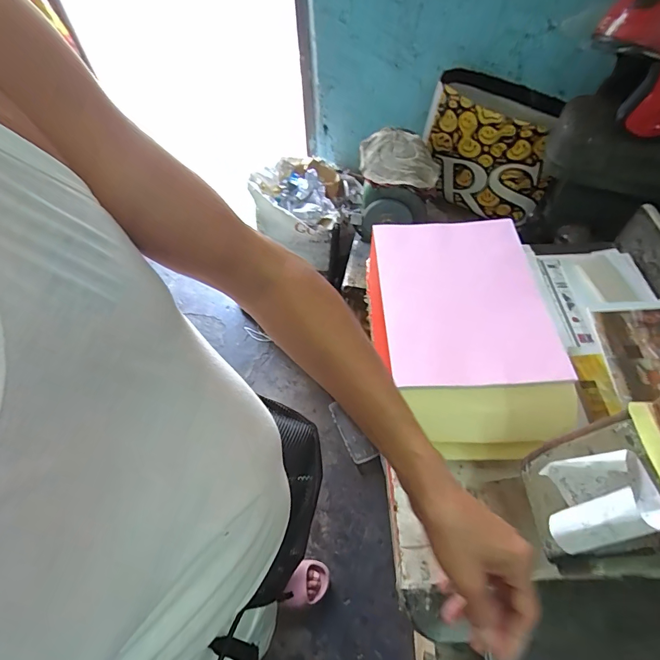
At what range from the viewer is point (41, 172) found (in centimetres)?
18.1

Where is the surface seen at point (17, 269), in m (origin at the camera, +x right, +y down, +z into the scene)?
(-0.129, -0.025, 0.164)

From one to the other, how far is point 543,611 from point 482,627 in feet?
0.706

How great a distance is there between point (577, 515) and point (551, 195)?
0.770 meters

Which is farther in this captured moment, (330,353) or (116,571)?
(330,353)

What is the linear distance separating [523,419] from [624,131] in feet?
1.999

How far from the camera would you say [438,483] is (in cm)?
31.3

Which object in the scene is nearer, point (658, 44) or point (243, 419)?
point (243, 419)

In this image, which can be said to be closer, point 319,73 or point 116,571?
point 116,571

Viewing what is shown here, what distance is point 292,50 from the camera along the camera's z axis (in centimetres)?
139.4

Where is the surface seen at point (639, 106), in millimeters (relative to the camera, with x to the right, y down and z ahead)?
(524, -378, 674)

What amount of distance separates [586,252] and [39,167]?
0.828m

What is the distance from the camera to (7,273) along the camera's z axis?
0.160 m

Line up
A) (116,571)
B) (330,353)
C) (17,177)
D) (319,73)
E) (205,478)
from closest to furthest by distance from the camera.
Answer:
(17,177) < (116,571) < (205,478) < (330,353) < (319,73)

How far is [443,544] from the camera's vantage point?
306 millimetres

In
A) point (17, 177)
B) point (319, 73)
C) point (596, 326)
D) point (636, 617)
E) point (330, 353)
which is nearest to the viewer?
point (17, 177)

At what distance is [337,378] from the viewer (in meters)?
0.349

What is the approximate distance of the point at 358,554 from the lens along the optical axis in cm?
126.9

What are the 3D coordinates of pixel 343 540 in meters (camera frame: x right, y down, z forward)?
(0.043, 0.685, 1.294)

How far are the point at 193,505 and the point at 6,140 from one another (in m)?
0.222

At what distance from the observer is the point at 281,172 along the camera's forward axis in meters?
1.398

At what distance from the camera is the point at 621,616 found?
453mm

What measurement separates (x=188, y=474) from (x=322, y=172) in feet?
4.337
